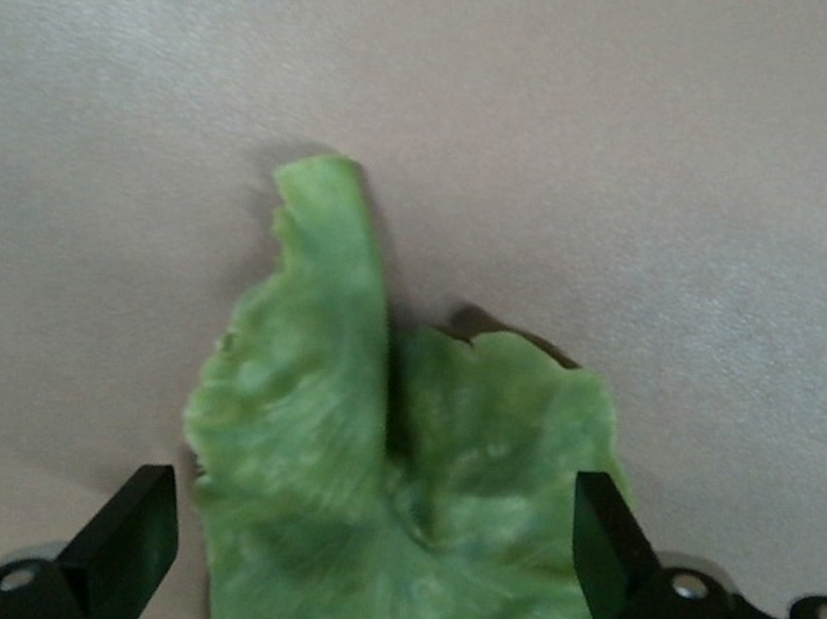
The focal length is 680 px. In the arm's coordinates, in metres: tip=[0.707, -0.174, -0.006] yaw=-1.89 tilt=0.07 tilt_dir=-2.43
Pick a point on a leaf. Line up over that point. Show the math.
Leaf: at (395, 485)
Spot straight below the gripper: (376, 503)
Gap right in the picture ≈ 0.005 m
Gap up in the picture ≈ 0.008 m
Picture right, in the arm's axes = (cos(yaw), sin(yaw)) = (cos(-1.89), sin(-1.89)) = (-0.314, -0.949)
Picture up, in the arm's axes = (-sin(yaw), cos(yaw)) = (0.949, -0.314)
Move = gap right × picture right + gap up × picture up = 0.005 × (-0.314, -0.949) + 0.008 × (0.949, -0.314) = (0.006, -0.007) m
Goal = tip + move = (0.707, -0.174) + (0.006, -0.007) = (0.713, -0.181) m
Length of the move = √(0.006² + (-0.007)²) = 0.009 m
Lined up already (within 0.02 m)? 0.009 < 0.02, so yes
